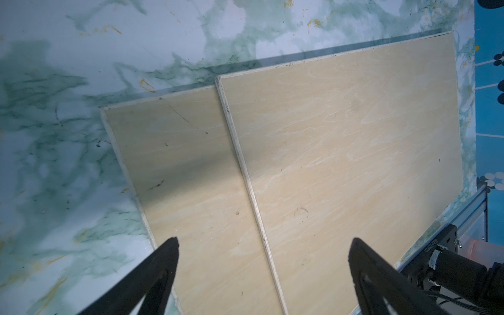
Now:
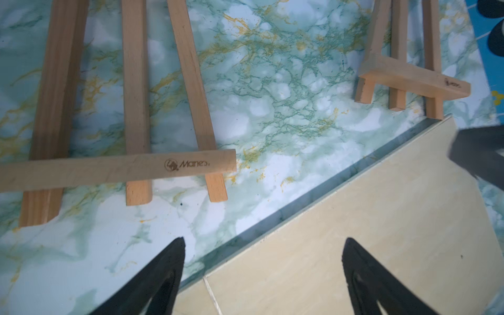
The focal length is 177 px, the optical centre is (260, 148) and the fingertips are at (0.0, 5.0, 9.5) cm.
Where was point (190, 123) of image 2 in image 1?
out of view
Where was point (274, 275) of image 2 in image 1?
[297, 109]
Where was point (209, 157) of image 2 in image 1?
out of view
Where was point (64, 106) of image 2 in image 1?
out of view
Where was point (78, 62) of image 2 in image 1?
out of view
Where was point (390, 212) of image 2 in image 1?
[399, 96]
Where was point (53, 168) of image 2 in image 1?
out of view
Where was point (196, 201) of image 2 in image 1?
out of view
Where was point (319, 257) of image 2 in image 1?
[339, 110]
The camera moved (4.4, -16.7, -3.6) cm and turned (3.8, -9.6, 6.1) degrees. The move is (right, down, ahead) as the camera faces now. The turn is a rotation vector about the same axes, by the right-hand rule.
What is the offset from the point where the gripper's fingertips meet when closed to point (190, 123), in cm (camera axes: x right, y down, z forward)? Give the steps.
Match in image 1: out of view, so can't triangulate
Estimated depth ≈ 20.4 cm
Right of the camera ≈ -8.0 cm
Down from the camera ≈ -2.7 cm
Offset = (right, down, depth) − fingertips = (-8.0, -2.7, 20.4) − (0.0, 5.0, 9.5) = (-8.0, -7.7, 10.9) cm
Would the fingertips close on that exact spot? no
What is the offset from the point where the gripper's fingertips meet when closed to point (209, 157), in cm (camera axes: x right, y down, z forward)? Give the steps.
Match in image 1: out of view, so can't triangulate
Estimated depth ≈ 16.3 cm
Right of the camera = (x − centre x) × depth / focal length = (209 − 260) × 16.3 / 177 = -4.7 cm
Down from the camera = (y − centre y) × depth / focal length = (157 − 148) × 16.3 / 177 = 0.8 cm
Offset = (right, down, depth) − fingertips = (-4.7, 0.8, 16.3) − (0.0, 5.0, 9.5) = (-4.7, -4.2, 6.8) cm
Would the fingertips close on that exact spot? no
